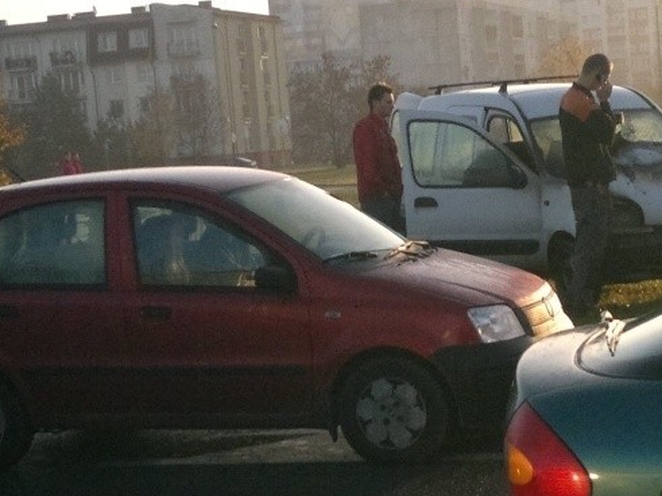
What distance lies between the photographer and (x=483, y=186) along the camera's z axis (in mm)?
13835

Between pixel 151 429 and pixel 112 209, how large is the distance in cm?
132

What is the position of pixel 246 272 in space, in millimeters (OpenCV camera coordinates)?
(-473, 139, 8511)

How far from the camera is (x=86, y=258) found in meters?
8.82

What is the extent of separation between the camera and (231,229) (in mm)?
8571

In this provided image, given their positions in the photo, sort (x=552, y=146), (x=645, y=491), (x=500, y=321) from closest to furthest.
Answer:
(x=645, y=491)
(x=500, y=321)
(x=552, y=146)

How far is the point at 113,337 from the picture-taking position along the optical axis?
8.67m

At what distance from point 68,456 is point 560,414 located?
19.4ft

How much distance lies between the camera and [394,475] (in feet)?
26.6

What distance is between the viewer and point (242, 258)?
28.0 feet

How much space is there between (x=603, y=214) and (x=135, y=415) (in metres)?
4.99

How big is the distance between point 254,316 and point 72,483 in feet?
4.80

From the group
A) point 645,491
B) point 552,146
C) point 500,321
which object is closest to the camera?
point 645,491

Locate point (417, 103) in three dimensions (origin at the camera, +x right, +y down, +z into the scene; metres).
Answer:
(0.85, -1.42, 14.95)

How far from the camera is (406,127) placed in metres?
14.2

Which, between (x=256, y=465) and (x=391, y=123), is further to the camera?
(x=391, y=123)

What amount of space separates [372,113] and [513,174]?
139cm

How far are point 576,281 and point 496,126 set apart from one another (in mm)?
2577

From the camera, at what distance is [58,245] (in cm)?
894

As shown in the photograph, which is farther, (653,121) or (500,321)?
(653,121)

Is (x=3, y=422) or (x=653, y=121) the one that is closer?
(x=3, y=422)

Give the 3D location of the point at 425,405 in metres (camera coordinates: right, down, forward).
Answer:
(0.50, 0.84, 8.16)

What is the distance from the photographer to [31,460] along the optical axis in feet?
31.0
